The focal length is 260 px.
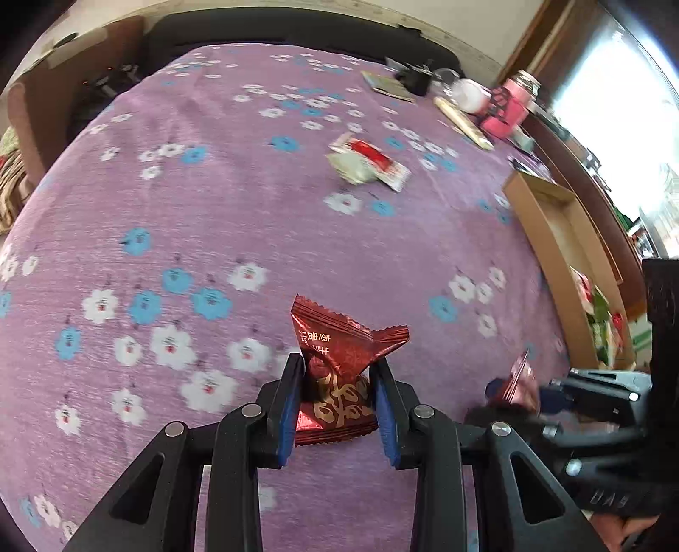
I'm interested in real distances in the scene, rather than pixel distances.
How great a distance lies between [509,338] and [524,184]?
0.606 feet

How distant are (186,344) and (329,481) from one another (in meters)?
0.10

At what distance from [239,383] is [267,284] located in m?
0.06

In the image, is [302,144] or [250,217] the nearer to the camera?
[250,217]

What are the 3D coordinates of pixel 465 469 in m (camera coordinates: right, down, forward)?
(0.078, 0.106, 0.115)

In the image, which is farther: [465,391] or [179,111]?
[179,111]

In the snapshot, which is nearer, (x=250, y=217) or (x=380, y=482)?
(x=380, y=482)

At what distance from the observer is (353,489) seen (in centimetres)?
10.4

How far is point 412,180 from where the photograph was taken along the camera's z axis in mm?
230

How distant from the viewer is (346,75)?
352mm

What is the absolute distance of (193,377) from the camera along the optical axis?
11.1 centimetres

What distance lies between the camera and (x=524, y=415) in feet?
0.31

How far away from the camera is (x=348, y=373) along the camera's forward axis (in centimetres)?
9.7

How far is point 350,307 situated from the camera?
0.501ft

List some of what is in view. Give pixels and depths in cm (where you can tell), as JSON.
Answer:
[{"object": "pink box", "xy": [507, 108], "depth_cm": 33.7}, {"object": "open cardboard box", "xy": [552, 229]}, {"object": "booklet", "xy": [388, 83], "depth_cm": 37.4}, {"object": "red-and-white packet", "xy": [377, 159], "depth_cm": 21.4}, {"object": "dark red snack packet", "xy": [340, 365], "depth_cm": 9.7}, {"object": "pale green packet", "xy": [354, 167], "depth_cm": 18.0}]

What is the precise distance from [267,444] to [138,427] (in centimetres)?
8.4

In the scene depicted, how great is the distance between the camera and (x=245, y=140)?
0.652 ft

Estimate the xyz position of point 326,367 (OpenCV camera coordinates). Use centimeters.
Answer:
(-0.4, 3.0, 10.1)
